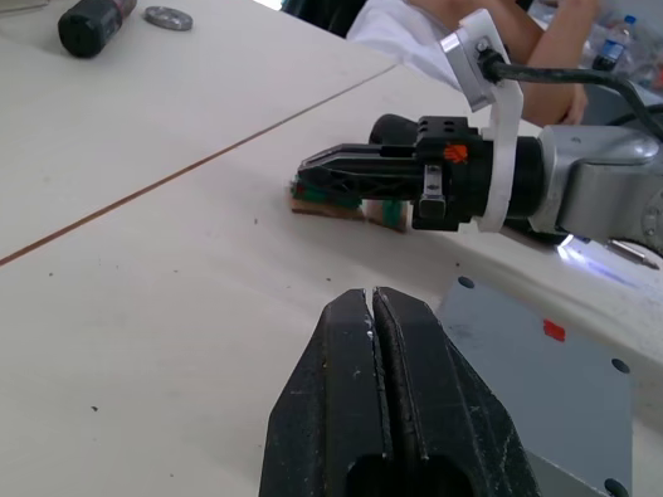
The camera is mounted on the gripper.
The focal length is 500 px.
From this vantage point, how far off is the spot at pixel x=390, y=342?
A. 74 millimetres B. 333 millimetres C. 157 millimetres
A. 74 millimetres
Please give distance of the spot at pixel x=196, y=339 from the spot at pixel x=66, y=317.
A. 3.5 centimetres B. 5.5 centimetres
B. 5.5 centimetres
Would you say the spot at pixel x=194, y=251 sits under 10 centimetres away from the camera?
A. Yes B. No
B. No
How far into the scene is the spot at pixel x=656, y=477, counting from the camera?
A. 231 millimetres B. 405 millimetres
A. 231 millimetres
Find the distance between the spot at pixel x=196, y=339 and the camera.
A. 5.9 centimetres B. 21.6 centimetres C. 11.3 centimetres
B. 21.6 centimetres
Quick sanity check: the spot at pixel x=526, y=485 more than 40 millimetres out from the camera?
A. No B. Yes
B. Yes
